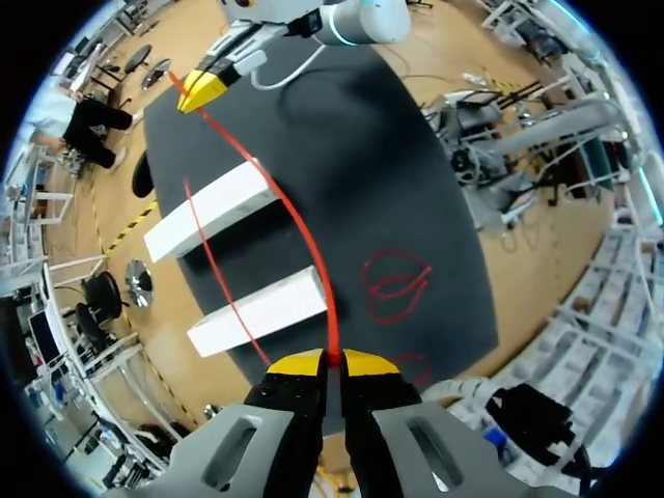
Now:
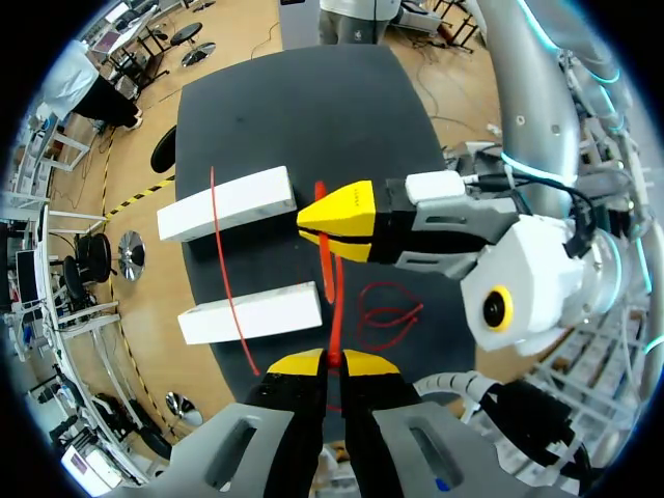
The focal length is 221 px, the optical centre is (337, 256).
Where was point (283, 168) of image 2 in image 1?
[254, 160]
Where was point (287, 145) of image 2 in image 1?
[256, 137]
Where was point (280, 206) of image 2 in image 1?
[261, 199]
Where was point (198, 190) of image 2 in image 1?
[177, 204]
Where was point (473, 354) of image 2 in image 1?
[491, 307]
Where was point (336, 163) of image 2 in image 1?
[310, 141]
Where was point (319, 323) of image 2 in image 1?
[324, 307]
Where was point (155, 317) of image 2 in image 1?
[175, 336]
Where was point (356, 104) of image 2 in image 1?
[318, 79]
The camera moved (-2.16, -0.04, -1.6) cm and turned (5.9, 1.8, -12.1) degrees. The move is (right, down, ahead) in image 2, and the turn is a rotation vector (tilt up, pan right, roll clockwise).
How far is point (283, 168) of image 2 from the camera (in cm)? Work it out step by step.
Match in image 1: (254, 160)
Lens distortion: too large to triangulate
Depth ≈ 34.7 cm
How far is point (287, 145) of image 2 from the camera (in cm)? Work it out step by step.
Match in image 1: (256, 137)
Lens distortion: too large to triangulate
Depth ≈ 45.3 cm
